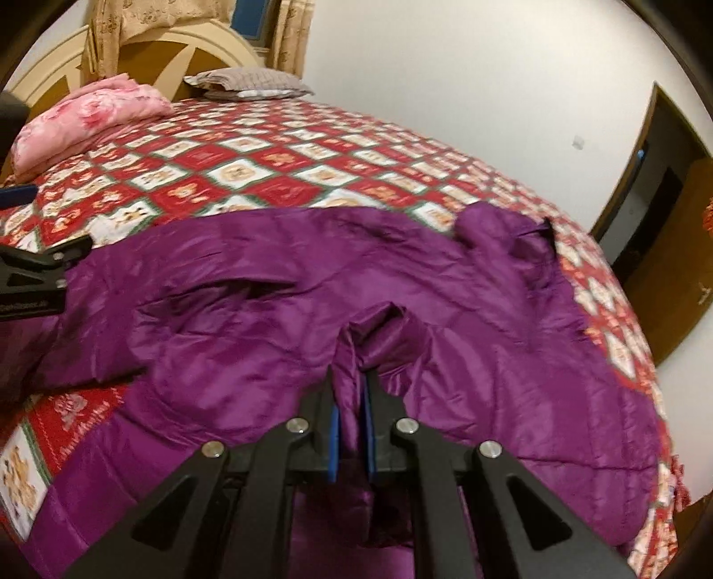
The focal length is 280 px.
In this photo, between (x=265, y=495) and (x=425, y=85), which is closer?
(x=265, y=495)

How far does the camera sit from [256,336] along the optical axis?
6.24 inches

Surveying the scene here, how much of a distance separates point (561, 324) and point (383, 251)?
21.3 centimetres

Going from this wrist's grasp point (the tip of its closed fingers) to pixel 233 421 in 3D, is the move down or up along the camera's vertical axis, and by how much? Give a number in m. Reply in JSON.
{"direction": "down", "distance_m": 0.023}

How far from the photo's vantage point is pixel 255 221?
0.765 ft

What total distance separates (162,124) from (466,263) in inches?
34.23

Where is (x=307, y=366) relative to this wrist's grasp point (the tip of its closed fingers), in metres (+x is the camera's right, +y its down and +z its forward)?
(-0.025, 0.000, 0.025)

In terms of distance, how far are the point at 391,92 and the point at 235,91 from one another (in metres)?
1.23

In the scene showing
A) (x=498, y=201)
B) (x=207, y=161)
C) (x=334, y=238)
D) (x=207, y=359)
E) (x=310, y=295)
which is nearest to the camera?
(x=207, y=359)

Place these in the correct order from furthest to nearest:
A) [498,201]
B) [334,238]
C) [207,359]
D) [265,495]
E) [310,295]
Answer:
1. [498,201]
2. [334,238]
3. [310,295]
4. [207,359]
5. [265,495]

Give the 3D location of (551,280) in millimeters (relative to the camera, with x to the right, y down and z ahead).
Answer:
(270, -32, 289)

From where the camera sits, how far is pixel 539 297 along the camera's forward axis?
256 mm

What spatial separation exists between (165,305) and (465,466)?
0.589ft

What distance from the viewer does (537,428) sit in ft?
0.47

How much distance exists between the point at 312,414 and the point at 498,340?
0.18 metres

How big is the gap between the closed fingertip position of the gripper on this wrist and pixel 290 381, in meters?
0.04

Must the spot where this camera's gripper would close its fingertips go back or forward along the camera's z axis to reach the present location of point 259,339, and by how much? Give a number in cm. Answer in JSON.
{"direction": "forward", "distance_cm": 2.8}

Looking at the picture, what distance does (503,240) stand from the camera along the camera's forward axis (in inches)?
12.40

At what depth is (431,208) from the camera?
0.38 m

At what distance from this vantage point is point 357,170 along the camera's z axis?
1.448 feet

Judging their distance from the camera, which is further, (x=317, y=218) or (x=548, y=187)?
(x=548, y=187)

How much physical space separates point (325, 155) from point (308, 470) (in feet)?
1.75

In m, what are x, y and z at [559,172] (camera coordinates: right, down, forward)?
(1.503, -0.935, 1.330)

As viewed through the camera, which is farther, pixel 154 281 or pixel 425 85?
pixel 425 85

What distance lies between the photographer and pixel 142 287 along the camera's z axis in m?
0.15

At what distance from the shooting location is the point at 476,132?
1.47 metres

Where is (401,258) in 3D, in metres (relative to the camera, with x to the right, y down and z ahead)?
(0.049, -0.043, 0.247)
